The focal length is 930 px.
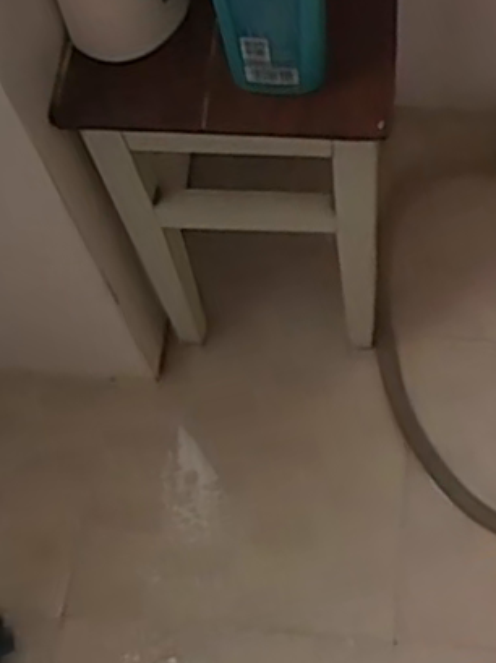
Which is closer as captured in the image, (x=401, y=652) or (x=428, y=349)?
(x=401, y=652)

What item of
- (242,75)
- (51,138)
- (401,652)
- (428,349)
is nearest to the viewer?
(242,75)

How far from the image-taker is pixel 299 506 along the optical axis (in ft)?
3.030

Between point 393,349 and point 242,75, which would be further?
point 393,349

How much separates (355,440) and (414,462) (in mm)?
62

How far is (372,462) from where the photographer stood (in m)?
0.929

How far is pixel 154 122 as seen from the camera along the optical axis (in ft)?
2.040

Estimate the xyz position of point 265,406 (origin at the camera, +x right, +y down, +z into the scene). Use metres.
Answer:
(0.019, 0.074, 0.957)

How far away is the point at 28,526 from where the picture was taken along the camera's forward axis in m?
0.992

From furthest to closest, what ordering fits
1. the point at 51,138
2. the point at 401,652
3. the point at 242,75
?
the point at 401,652, the point at 51,138, the point at 242,75

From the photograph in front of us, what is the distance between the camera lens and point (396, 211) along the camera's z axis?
39.07 inches

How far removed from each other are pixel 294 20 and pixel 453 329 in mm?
491

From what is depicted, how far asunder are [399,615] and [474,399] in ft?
0.718

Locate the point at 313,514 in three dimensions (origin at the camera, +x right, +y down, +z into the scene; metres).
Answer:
(0.066, 0.176, 0.920)

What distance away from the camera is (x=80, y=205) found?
2.493 ft

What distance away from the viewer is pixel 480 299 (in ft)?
3.168

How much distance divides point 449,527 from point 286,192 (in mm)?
378

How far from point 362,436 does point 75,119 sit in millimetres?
458

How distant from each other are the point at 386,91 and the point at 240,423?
0.440m

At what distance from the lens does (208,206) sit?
0.740 m

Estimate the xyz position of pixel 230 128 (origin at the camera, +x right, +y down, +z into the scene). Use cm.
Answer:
(-1.1, -13.4, 61.3)

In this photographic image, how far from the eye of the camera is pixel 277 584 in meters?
0.897

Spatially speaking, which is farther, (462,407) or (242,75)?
(462,407)
